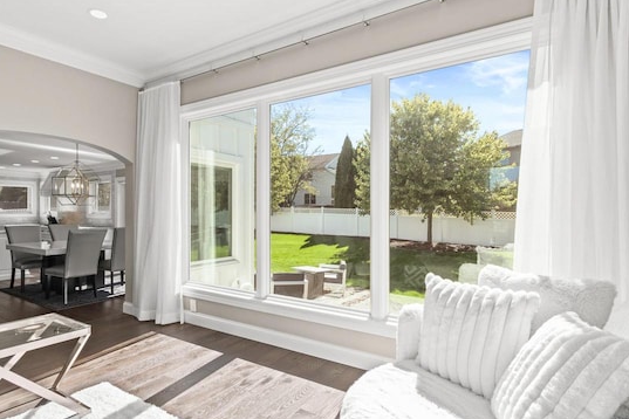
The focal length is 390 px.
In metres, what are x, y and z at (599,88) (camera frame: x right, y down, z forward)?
(1.45, -0.62, 2.04)

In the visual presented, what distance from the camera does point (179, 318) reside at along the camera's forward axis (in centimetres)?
404

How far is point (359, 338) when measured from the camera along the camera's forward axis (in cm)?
299

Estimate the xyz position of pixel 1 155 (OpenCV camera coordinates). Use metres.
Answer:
(-6.32, -1.10, 7.47)

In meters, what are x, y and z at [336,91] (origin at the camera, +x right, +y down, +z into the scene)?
(0.18, -0.99, 3.24)

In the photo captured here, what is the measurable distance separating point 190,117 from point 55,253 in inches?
110

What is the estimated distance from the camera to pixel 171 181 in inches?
159

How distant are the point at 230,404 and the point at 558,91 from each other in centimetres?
262

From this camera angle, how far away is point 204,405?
7.69 feet

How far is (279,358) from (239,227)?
1363 millimetres

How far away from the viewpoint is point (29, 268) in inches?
216

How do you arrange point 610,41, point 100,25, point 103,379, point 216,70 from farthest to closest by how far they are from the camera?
1. point 216,70
2. point 100,25
3. point 103,379
4. point 610,41

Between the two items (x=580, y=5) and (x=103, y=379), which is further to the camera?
(x=103, y=379)

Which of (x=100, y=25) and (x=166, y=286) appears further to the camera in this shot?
(x=166, y=286)

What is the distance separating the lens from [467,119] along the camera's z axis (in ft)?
8.93

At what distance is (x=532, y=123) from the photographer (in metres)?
2.25

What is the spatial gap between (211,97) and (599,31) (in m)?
3.12

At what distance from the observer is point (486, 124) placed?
8.71ft

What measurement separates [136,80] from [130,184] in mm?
1206

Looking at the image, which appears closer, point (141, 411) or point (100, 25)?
point (141, 411)

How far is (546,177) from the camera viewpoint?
7.24ft

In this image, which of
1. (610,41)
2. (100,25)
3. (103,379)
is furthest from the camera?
(100,25)

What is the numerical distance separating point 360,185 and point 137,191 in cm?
273
